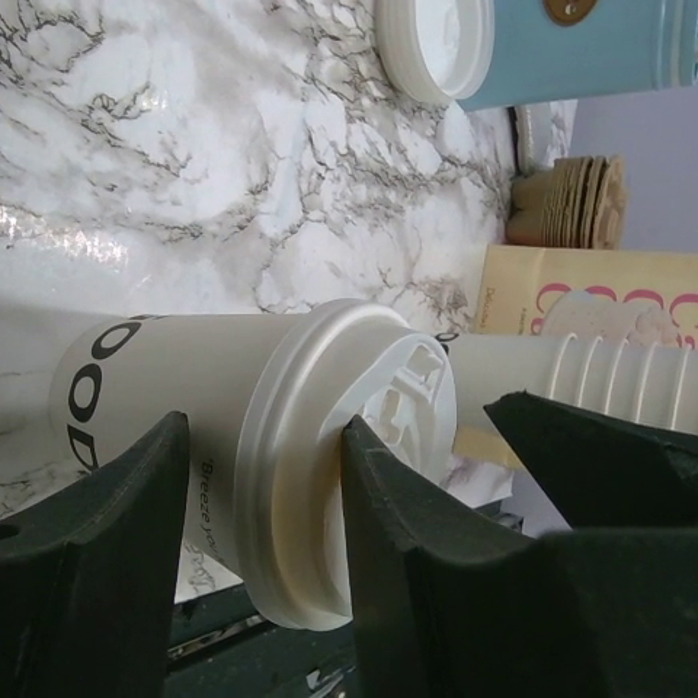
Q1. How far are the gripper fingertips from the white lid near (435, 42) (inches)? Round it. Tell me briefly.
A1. Roughly 12 inches.

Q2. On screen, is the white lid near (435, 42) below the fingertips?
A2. No.

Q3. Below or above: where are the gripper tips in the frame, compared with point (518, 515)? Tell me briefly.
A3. In the frame, the gripper tips are above point (518, 515).

